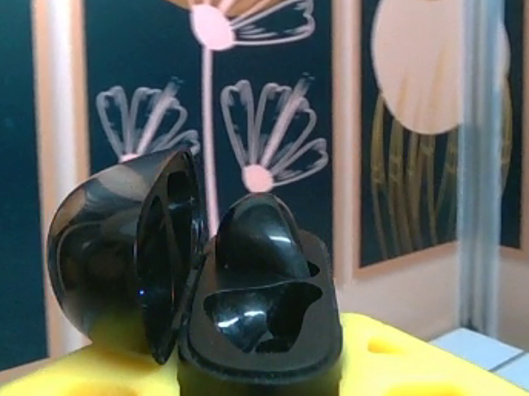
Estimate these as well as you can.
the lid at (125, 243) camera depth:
3 inches
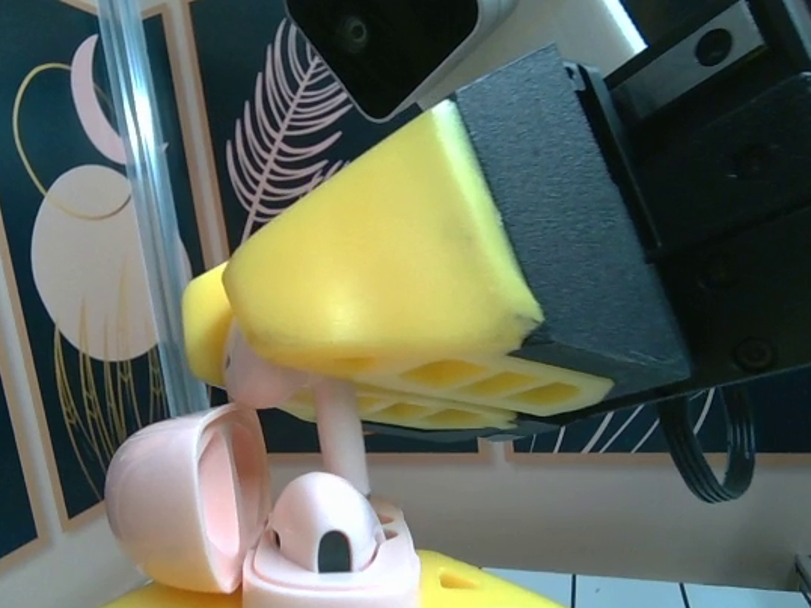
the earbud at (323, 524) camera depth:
3 inches
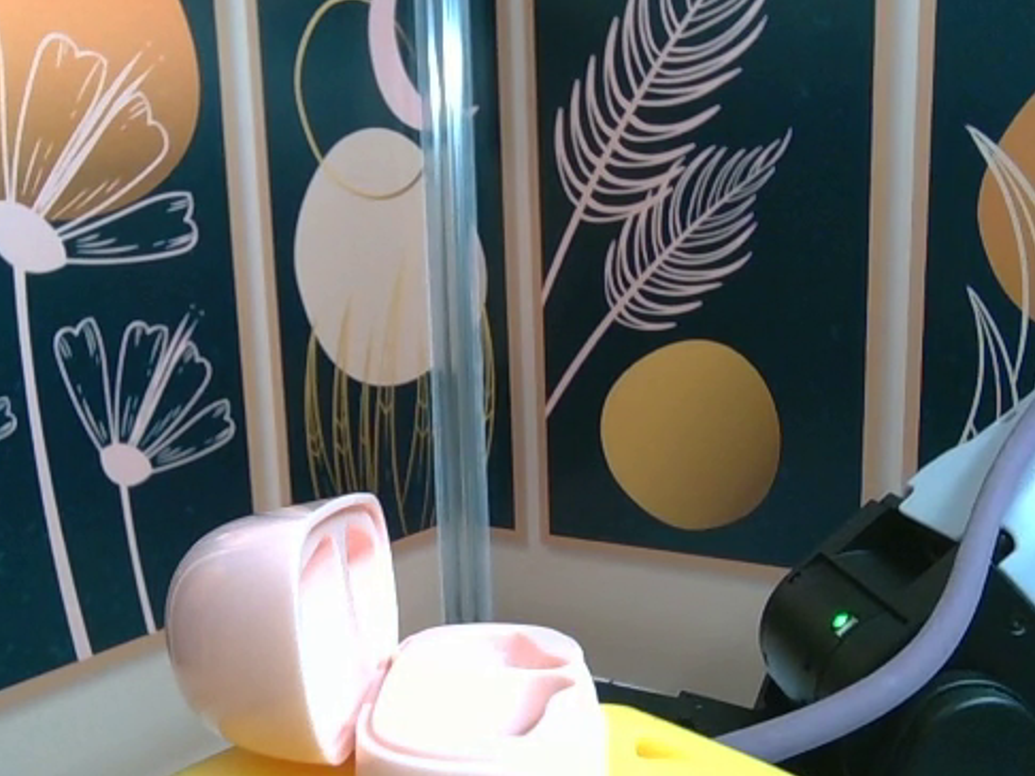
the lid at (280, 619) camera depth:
3 inches
